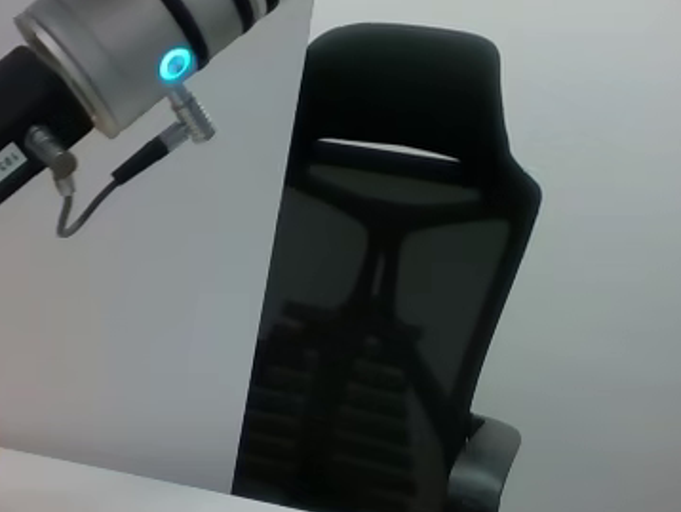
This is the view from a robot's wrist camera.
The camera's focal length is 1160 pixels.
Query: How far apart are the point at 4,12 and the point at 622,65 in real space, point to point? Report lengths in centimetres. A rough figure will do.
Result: 186 cm
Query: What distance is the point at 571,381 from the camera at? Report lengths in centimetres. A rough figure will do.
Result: 254 cm
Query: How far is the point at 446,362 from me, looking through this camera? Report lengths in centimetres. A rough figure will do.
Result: 171 cm
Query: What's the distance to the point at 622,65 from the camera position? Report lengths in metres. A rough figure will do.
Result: 2.47 m
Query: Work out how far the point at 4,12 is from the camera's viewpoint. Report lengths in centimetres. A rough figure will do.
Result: 82 cm
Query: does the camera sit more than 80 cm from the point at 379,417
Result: yes
